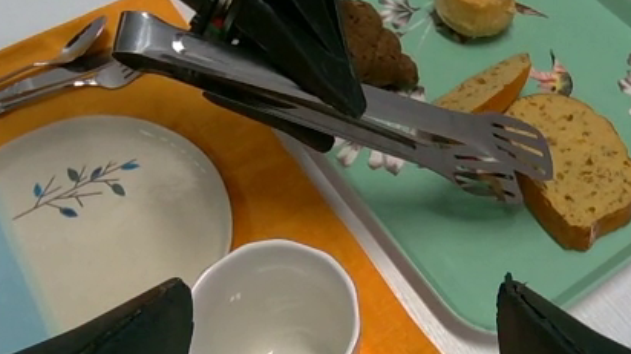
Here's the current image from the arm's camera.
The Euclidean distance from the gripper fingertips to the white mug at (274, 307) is 20 cm.
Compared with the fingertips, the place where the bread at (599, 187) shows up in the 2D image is higher.
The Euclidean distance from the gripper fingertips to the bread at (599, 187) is 32 cm.
